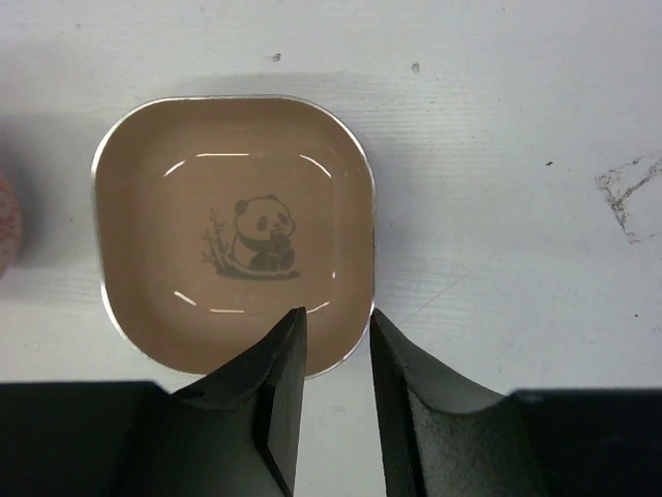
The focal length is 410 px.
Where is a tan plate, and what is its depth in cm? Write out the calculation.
Pixel: (235, 201)
Endpoints: (98, 235), (372, 235)
Apparent span = 372 - 98 = 274 px
True span ≈ 14.3 cm
Depth = focal length × true span / apparent span = 410 × 14.3 / 274 = 21.4 cm
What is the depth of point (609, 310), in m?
0.235
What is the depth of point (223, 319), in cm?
24.6
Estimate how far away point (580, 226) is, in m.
0.227
